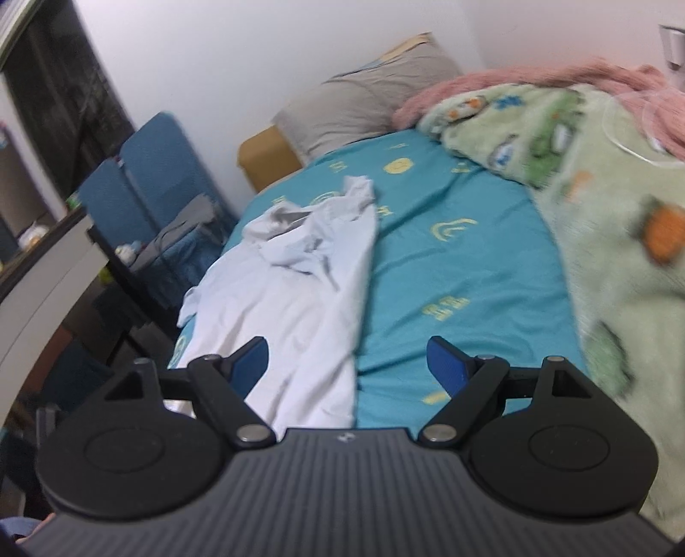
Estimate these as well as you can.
(1) Order the spot at column 303, row 157 and the spot at column 89, row 209 by distance to the camera: which is closest? Tell me briefly.
Solution: The nearer one is the spot at column 303, row 157.
(2) does the camera sit more than 18 centimetres from the spot at column 431, row 299
(Y/N)
Solution: Y
(3) The spot at column 184, row 286 is how far from the camera in centimetres? Tell me briefly.
Solution: Approximately 112.0 centimetres.
(4) The spot at column 526, row 25 — depth in centimetres? Tell me briefly.
Solution: Around 61.6 centimetres.
(5) Estimate the camera's range to the spot at column 399, row 422. Measure in centimetres. Tell me briefly.
Solution: Depth: 25.5 centimetres.
(6) What is the Euclidean distance between the spot at column 290, row 415 and the spot at column 431, row 299 in centimetres? Tell me briefly.
Solution: I'd say 20.6 centimetres.
(7) Quick one: depth of the spot at column 290, row 415 in centimetres? Tell me briefly.
Solution: Approximately 29.2 centimetres.
(8) Let me check the distance from the spot at column 89, row 209 to the spot at column 184, row 286. Measure in centimetres. Tell me briefly.
Solution: Roughly 82.9 centimetres in a straight line.
